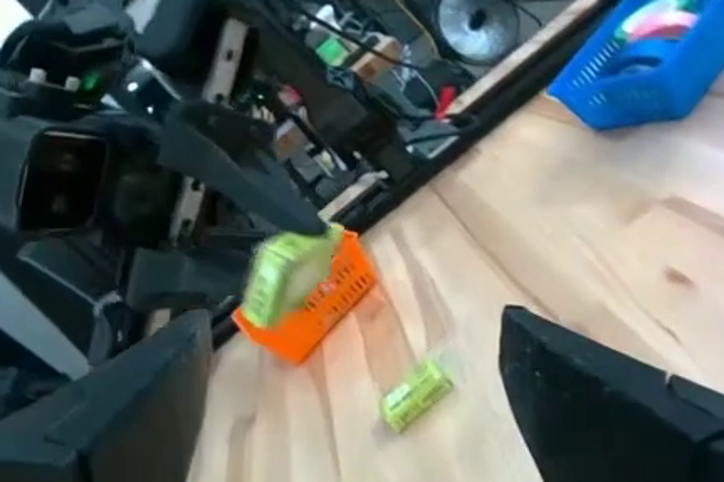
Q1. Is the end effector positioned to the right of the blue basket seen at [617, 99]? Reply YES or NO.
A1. NO

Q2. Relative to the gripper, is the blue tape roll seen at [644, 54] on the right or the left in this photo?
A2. right

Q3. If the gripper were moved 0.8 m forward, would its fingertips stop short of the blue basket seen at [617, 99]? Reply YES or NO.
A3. NO

